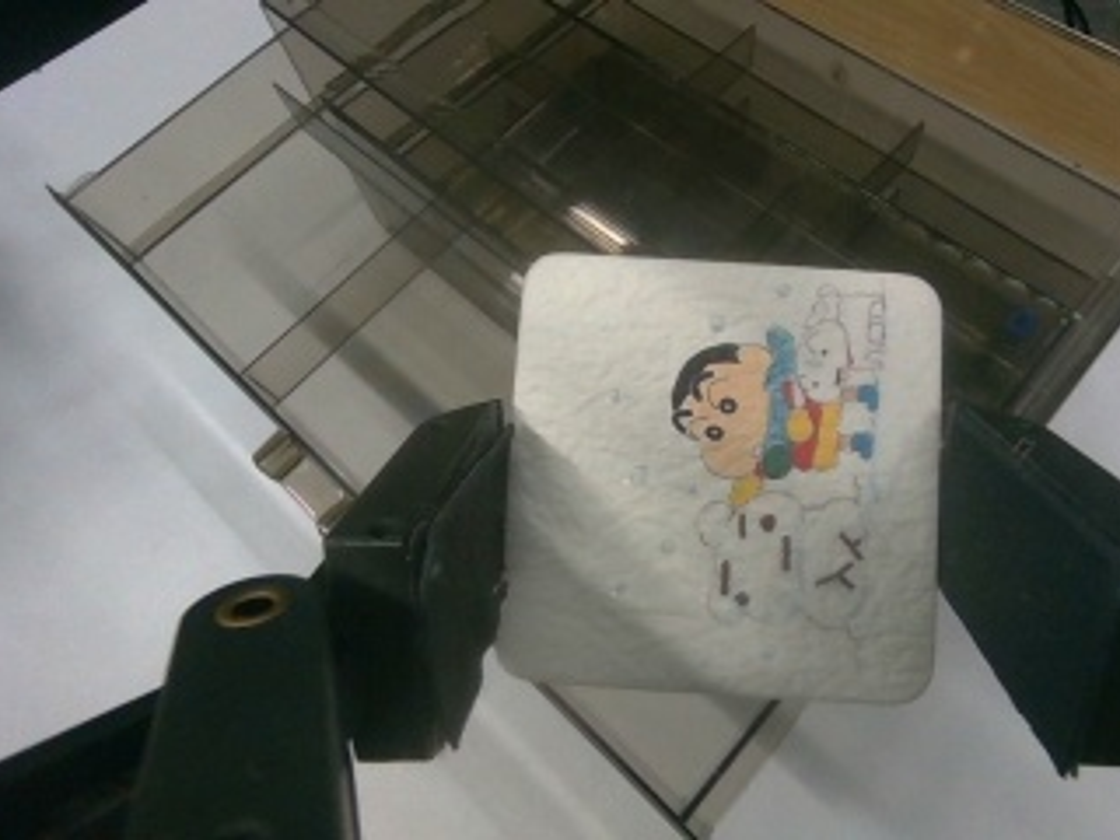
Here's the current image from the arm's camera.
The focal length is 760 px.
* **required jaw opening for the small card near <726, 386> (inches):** 1.9
